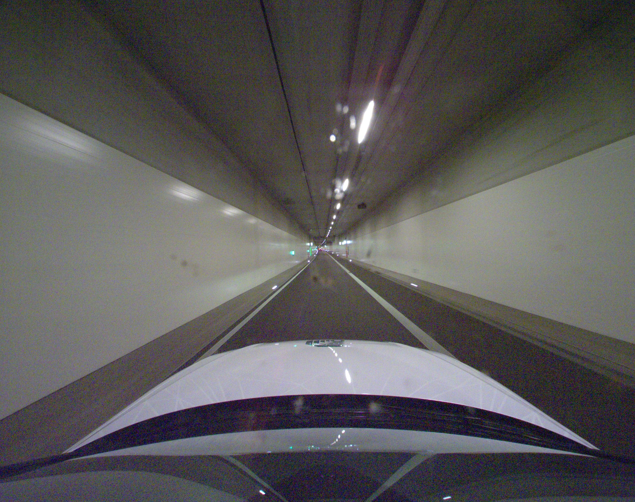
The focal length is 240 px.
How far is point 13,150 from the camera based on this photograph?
2.32 metres

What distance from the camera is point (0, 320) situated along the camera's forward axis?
85.1 inches

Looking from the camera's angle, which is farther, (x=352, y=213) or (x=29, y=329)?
(x=352, y=213)

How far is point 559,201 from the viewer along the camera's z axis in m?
4.52

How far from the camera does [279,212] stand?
16396mm

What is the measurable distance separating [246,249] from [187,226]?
12.8 feet

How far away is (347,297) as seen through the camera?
24.9ft

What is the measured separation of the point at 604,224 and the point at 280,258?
1435 cm

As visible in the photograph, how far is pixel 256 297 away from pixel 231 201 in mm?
3199

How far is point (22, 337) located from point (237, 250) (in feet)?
19.4

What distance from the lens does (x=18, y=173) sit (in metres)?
2.34

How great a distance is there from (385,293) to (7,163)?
26.8ft

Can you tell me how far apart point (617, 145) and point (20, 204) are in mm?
7650

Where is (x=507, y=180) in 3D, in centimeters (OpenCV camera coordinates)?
(448, -164, 572)

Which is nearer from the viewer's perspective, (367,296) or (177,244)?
(177,244)

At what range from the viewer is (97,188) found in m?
3.17

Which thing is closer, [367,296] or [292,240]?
[367,296]

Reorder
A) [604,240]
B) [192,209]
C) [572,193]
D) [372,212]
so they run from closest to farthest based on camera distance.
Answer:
[604,240] < [572,193] < [192,209] < [372,212]

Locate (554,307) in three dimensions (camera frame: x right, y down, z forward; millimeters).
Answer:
(4627, 1147, 4734)

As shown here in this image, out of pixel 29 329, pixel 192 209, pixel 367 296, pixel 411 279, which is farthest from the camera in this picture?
pixel 411 279

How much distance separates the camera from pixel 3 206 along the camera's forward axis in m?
2.23

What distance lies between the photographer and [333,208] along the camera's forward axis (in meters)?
19.6

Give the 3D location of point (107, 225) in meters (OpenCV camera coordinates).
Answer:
(-2.97, -0.33, 3.29)
